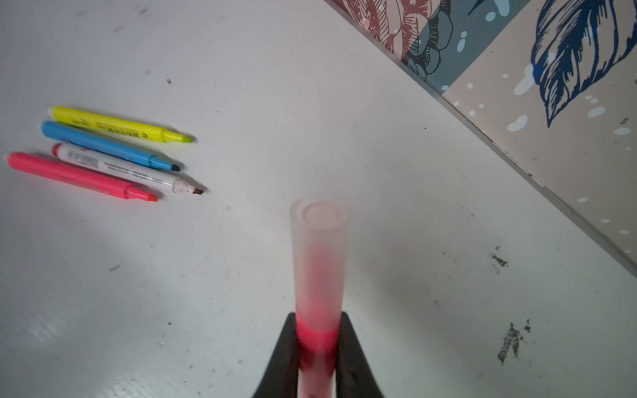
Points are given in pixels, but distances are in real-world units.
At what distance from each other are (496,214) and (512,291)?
96 mm

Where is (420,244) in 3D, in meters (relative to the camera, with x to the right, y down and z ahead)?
(0.128, 0.056, 0.277)

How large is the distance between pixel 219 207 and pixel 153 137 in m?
0.09

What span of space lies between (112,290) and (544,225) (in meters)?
0.54

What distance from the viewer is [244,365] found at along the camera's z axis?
20.4 cm

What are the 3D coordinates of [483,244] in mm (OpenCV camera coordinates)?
(222, 62, 298)

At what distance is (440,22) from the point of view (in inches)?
12.60

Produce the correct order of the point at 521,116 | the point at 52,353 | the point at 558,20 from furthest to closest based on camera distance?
the point at 521,116, the point at 558,20, the point at 52,353

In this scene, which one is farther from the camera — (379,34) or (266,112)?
(379,34)

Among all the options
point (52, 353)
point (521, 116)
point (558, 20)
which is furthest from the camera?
point (521, 116)

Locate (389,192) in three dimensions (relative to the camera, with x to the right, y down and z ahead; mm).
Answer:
(91, -4, 285)

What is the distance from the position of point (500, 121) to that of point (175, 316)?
0.49m

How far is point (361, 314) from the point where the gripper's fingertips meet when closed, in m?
0.17

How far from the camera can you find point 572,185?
0.36m

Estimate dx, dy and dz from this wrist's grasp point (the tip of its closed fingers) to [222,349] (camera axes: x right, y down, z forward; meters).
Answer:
(-0.085, 0.080, 0.109)

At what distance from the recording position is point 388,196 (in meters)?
0.28

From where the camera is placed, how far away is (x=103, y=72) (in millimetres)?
243

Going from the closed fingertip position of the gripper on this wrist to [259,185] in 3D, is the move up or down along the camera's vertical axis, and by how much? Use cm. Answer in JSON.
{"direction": "up", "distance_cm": 6.1}

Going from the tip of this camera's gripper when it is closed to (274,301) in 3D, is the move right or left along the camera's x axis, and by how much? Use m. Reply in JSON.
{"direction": "left", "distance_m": 0.042}

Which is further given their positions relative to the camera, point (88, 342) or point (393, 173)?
point (393, 173)

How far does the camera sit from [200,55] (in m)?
0.28

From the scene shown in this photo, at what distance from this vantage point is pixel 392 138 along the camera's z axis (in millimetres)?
309

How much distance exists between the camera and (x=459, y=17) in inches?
11.97

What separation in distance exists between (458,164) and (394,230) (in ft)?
0.48

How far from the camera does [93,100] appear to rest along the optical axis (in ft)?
0.76

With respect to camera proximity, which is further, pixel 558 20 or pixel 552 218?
pixel 552 218

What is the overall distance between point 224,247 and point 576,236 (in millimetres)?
504
